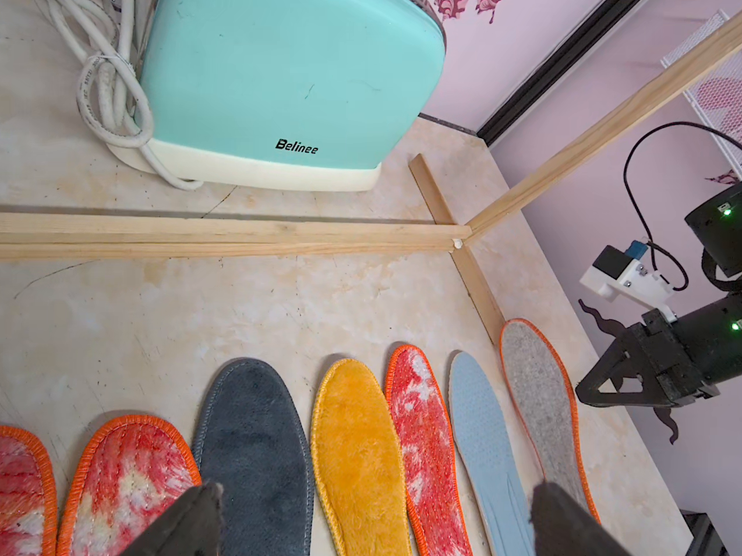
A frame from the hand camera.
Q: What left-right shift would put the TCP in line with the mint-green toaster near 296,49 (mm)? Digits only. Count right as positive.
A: -50
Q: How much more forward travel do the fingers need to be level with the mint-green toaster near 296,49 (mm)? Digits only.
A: 251
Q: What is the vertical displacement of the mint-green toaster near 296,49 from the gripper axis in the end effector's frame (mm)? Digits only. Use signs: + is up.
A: +103
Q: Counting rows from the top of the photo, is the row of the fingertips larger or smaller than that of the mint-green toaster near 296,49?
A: larger
